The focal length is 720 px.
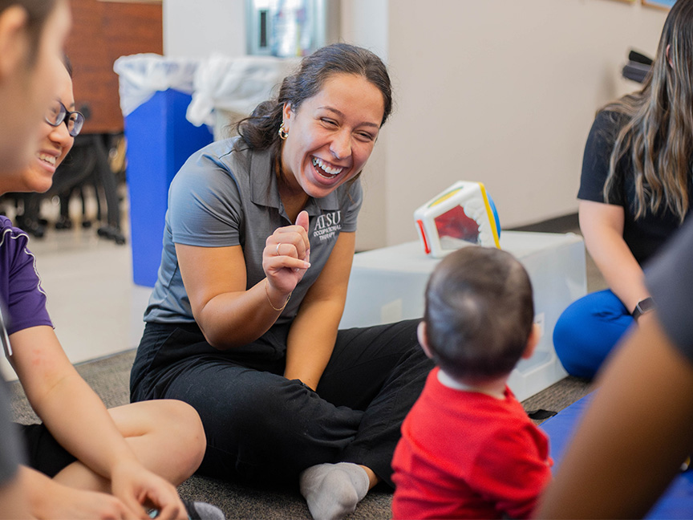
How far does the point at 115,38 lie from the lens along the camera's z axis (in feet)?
17.1

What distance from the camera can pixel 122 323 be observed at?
2422 millimetres

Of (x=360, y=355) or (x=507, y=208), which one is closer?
(x=360, y=355)

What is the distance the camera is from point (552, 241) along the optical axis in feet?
6.09

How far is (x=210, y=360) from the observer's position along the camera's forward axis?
1275mm

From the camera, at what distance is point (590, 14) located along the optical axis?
14.2ft

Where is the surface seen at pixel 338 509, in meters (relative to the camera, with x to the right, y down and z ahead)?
(-0.01, 0.38, 1.11)

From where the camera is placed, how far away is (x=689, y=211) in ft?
5.32

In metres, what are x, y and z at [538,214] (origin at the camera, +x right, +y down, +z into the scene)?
(1.11, -0.26, 4.16)

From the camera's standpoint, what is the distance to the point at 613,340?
1673 mm

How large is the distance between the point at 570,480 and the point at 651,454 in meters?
0.06

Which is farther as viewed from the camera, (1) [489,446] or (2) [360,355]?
(2) [360,355]

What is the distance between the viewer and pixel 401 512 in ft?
2.44

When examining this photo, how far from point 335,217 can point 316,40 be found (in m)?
1.83

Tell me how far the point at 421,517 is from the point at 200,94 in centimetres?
211

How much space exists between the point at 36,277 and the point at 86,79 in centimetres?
437

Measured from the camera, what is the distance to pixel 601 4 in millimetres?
4418

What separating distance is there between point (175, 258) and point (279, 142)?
29cm

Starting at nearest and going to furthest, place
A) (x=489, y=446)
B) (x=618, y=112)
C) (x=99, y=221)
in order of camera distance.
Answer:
1. (x=489, y=446)
2. (x=618, y=112)
3. (x=99, y=221)

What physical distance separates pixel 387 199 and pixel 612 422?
8.69 ft

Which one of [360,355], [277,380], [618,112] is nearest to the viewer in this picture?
[277,380]

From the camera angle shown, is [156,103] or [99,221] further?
[99,221]

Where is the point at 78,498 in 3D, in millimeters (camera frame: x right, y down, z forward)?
(-301, 267, 808)
